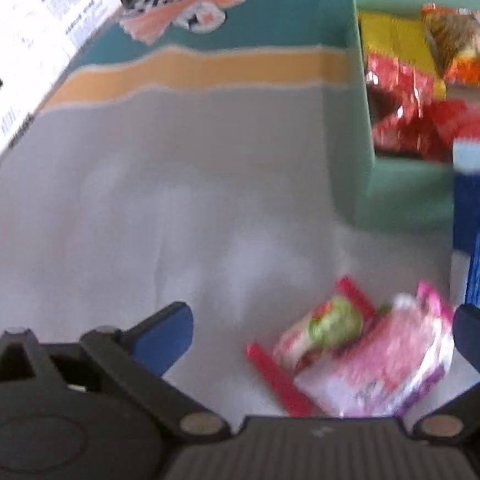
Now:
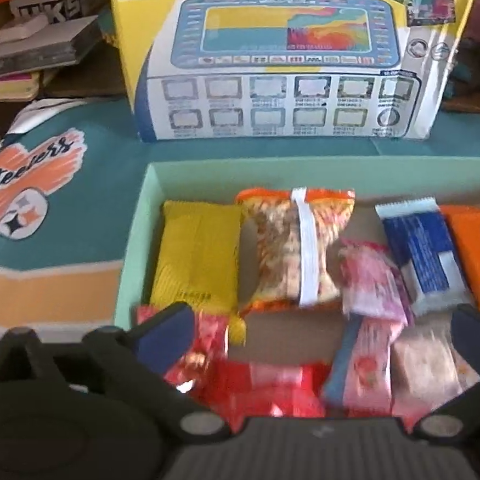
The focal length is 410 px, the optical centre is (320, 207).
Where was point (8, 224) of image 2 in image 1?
[186, 20]
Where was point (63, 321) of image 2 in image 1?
[265, 82]
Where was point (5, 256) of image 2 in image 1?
[186, 42]
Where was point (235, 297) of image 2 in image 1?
[435, 66]
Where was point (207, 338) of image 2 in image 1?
[420, 87]
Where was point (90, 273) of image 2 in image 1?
[285, 53]
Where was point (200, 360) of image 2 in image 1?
[417, 99]
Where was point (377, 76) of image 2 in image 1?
out of view
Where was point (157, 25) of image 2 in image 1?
out of view
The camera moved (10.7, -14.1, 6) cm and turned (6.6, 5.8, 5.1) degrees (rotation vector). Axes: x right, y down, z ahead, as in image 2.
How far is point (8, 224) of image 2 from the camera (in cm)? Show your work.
Match in image 1: (186, 20)
Lens distortion: too large to triangulate
Depth ≈ 29.3 cm
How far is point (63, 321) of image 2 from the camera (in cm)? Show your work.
Match in image 1: (265, 82)
Lens distortion: too large to triangulate
Depth ≈ 25.2 cm
